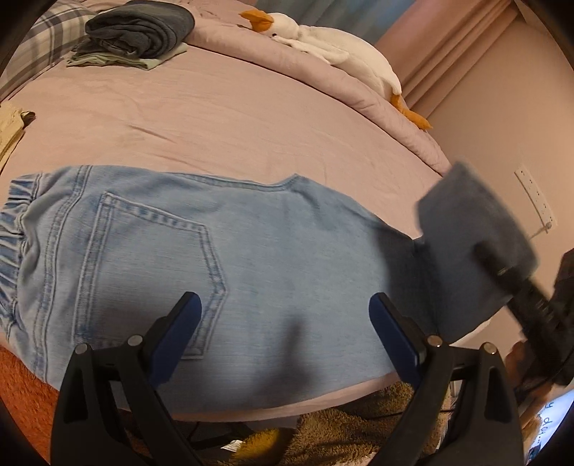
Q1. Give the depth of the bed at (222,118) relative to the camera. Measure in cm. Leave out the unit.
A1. 26.3

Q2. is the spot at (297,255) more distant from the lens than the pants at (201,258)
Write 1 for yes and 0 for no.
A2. 1

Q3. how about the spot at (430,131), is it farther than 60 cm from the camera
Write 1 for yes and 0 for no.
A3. 1

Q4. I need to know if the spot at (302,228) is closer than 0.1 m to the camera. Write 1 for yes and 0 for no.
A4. 0

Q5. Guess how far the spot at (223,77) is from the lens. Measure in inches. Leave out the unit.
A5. 13.2

